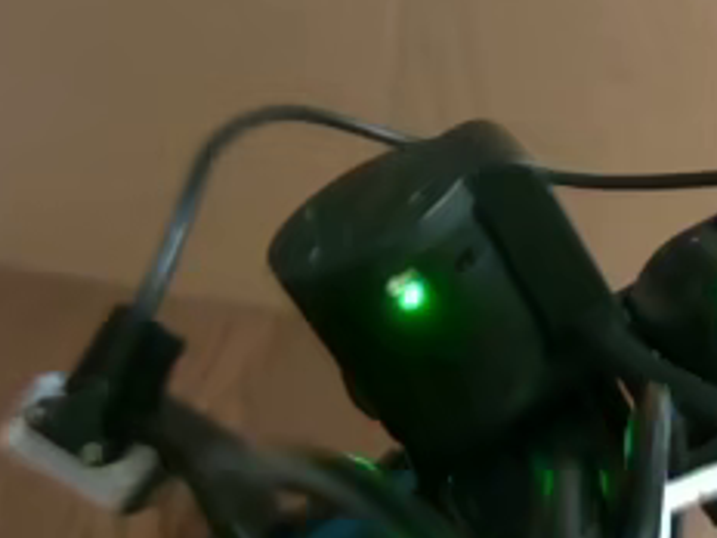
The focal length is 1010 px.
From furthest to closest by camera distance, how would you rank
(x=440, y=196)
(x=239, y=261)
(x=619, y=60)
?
(x=239, y=261)
(x=619, y=60)
(x=440, y=196)

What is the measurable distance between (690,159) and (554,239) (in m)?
0.66

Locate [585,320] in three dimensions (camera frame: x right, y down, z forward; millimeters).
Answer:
(57, 13, 248)

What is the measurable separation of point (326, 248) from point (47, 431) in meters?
0.09

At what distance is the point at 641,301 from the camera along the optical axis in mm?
286

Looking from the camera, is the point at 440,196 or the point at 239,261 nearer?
the point at 440,196

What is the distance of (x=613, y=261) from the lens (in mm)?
893

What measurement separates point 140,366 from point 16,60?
0.69m

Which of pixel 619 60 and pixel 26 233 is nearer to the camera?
pixel 619 60

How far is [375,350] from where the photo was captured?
25.0 cm

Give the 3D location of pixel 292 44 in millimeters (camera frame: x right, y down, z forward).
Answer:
(-49, -184, 880)

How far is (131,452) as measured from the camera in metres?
0.29

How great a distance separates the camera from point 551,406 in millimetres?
255

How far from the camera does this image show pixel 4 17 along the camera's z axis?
0.92 m

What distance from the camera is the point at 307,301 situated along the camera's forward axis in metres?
0.26

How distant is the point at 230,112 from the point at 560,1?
0.29 m

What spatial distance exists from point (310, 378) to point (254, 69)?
10.30 inches

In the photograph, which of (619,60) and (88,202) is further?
(88,202)

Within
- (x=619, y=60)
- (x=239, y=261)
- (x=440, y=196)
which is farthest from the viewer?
(x=239, y=261)

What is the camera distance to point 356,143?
0.90 meters

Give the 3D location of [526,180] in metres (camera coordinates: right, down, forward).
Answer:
(0.042, -0.022, 0.249)

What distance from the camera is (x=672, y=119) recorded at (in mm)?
843

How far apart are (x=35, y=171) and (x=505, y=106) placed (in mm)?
411
